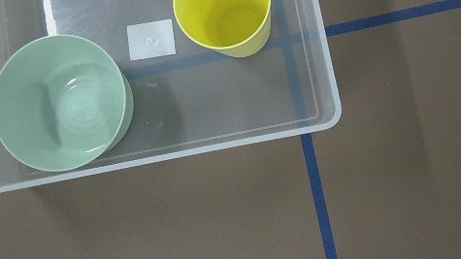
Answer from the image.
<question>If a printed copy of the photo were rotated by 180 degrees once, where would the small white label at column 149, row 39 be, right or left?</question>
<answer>right</answer>
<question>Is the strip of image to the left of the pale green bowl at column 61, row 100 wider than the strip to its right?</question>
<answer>no</answer>
